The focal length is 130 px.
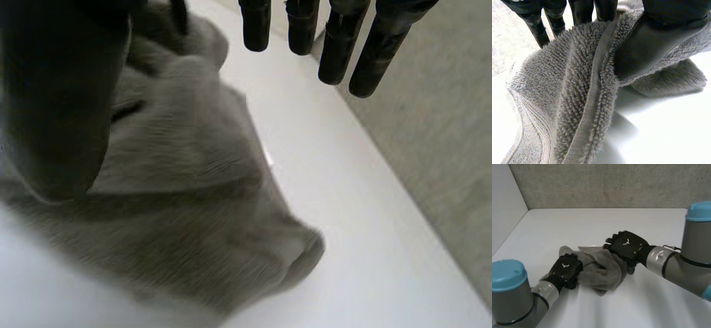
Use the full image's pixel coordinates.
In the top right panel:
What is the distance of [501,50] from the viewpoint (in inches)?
23.10

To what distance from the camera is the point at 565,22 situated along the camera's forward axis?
0.708 metres

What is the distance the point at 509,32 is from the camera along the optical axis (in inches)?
23.03

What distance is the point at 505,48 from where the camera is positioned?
59.3 cm

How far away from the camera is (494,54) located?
577mm

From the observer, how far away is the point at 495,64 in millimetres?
589

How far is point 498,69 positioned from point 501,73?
1.5 cm

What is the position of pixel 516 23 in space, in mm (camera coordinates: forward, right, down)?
(591, -378, -268)

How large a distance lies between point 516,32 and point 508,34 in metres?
0.033

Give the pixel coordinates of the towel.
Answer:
(574, 103)

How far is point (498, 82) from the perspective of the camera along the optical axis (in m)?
0.514

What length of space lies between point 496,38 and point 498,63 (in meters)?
0.105

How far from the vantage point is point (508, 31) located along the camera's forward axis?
58.4cm

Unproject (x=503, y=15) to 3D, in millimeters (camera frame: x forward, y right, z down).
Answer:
(560, -413, -283)
